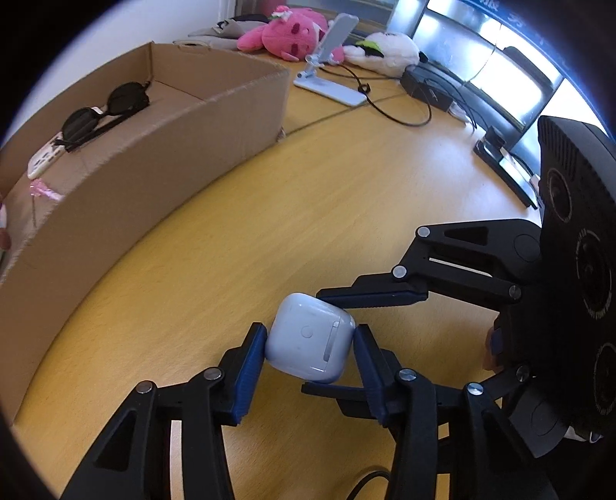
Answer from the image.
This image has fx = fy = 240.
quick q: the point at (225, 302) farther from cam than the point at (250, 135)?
nope
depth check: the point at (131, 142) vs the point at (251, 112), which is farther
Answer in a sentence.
The point at (251, 112) is deeper.
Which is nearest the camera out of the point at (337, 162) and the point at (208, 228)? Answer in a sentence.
That would be the point at (208, 228).
